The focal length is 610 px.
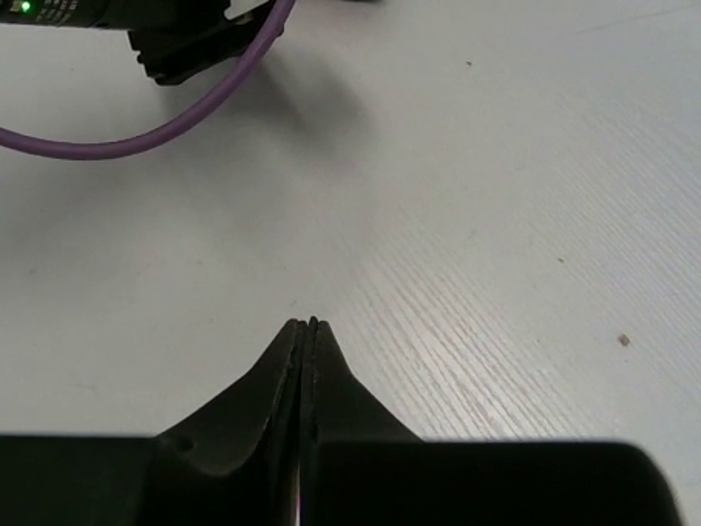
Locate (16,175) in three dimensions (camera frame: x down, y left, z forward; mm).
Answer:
(-66, 250, 443)

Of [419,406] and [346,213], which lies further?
[346,213]

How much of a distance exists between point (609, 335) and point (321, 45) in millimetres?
279

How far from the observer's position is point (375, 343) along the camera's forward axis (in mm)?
352

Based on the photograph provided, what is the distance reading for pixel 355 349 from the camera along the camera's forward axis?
352mm

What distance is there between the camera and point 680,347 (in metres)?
0.325

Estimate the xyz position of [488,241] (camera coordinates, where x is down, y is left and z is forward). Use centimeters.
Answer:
(-1.3, -8.2, 36.5)

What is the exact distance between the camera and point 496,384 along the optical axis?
1.089 ft

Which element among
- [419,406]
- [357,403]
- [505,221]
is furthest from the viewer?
[505,221]

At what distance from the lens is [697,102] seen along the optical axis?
0.378 meters

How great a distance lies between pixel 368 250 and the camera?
14.73 inches

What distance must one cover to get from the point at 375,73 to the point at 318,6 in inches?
3.18

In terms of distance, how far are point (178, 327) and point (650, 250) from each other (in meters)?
0.284

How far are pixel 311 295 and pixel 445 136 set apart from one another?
0.136 metres

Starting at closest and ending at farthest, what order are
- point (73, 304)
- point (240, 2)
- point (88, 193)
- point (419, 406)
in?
point (240, 2) → point (419, 406) → point (73, 304) → point (88, 193)

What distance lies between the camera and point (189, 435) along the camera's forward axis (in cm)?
7.8

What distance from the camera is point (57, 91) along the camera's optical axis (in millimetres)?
468

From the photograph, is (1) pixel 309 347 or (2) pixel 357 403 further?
(1) pixel 309 347

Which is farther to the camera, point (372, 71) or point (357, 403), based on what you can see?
point (372, 71)

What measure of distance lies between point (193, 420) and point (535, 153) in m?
0.340

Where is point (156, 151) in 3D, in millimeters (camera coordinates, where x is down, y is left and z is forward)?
(-80, 139, 429)

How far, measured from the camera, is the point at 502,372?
33.4cm

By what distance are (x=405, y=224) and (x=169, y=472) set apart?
0.344 metres
